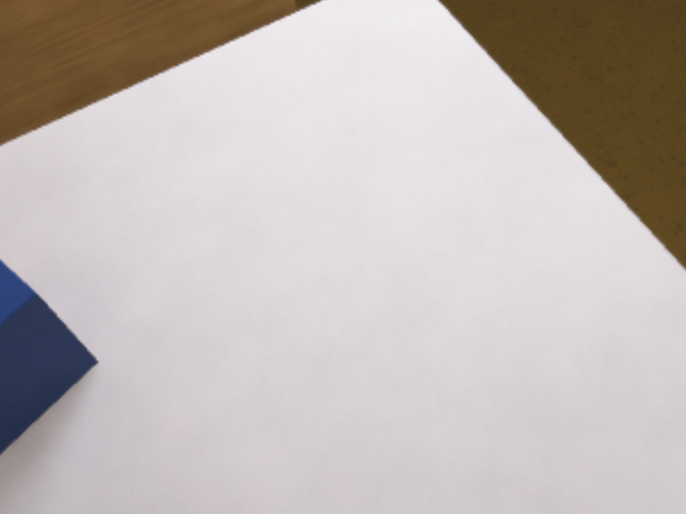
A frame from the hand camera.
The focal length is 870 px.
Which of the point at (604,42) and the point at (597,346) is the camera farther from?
point at (604,42)
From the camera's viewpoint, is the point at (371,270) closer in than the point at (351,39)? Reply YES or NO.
YES
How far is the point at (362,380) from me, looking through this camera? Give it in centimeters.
30.7
